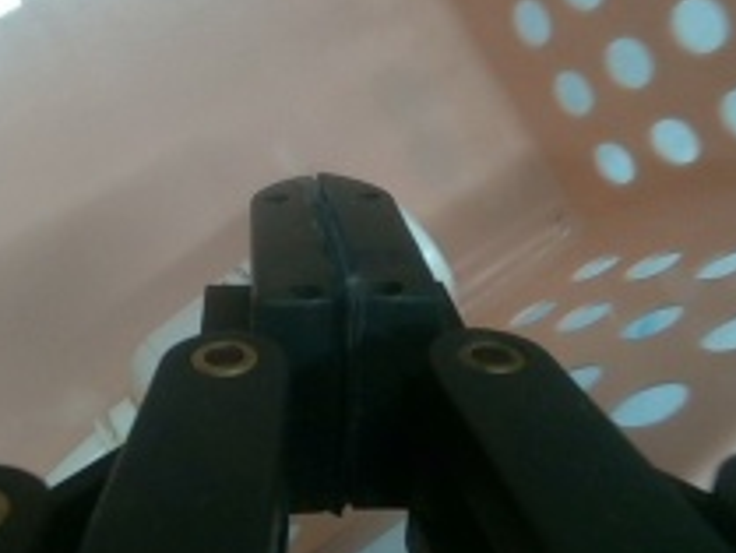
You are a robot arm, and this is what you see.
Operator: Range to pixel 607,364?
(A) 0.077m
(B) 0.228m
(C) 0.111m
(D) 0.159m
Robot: (C) 0.111m
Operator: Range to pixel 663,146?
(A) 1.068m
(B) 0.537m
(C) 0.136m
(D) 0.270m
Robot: (C) 0.136m
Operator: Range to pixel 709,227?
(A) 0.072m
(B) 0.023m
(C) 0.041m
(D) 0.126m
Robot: (D) 0.126m
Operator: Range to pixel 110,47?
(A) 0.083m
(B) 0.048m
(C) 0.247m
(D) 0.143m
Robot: (D) 0.143m
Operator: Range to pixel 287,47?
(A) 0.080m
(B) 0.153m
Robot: (B) 0.153m
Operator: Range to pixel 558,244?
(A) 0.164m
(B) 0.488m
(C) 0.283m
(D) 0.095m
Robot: (A) 0.164m
